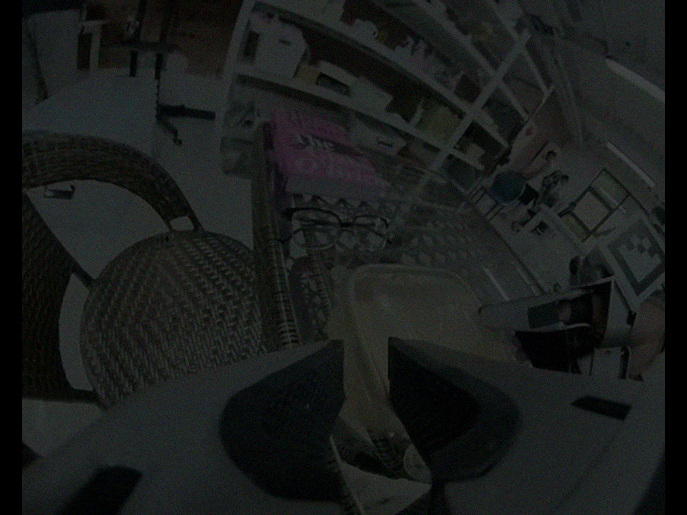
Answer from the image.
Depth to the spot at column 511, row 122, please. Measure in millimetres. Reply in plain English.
Depth: 1826 millimetres.
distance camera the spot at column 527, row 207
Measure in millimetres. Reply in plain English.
It's 3194 millimetres away.
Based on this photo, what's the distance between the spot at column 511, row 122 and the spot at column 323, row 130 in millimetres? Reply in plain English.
Around 2877 millimetres.
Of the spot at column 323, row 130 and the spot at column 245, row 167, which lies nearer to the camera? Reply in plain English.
The spot at column 323, row 130 is closest.
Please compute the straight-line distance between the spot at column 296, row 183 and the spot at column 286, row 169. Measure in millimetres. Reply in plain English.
21 millimetres or so.
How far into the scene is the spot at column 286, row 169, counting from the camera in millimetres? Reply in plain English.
Looks like 244 millimetres.
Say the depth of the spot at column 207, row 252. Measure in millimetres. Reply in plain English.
Close to 436 millimetres.
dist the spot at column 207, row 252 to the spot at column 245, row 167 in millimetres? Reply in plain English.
roughly 957 millimetres
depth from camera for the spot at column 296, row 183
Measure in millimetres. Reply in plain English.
About 252 millimetres.
